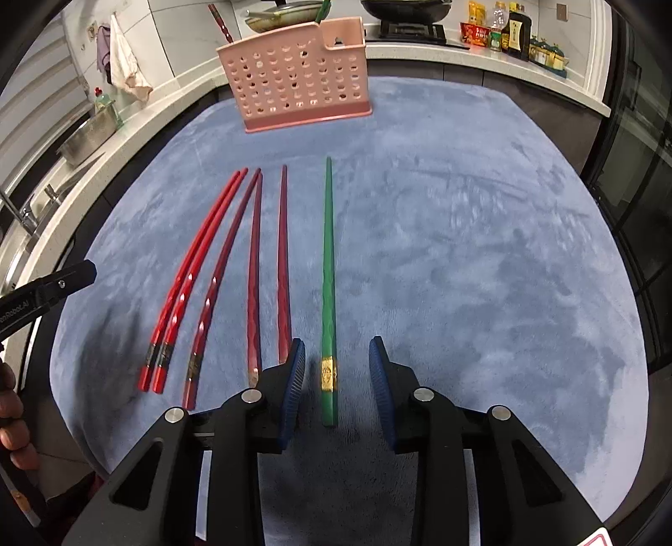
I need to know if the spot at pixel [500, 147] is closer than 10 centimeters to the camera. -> nope
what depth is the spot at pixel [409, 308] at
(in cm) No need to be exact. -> 16 centimeters
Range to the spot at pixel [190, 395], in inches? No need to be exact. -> 5 inches
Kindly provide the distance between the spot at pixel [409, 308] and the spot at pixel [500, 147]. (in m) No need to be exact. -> 0.25 meters
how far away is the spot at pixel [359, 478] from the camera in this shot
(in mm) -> 109 millimeters
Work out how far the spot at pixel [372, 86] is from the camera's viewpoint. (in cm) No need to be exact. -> 37 centimeters
